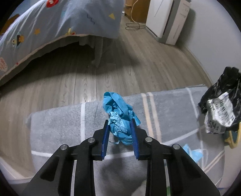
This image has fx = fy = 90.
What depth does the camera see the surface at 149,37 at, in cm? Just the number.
74.8
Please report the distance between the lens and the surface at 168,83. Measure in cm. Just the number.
49.2
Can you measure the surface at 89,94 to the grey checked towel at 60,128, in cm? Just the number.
30.7
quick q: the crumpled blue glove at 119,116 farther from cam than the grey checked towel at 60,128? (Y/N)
N.
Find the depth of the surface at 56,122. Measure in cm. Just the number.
14.0
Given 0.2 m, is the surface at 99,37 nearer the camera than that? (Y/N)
N.
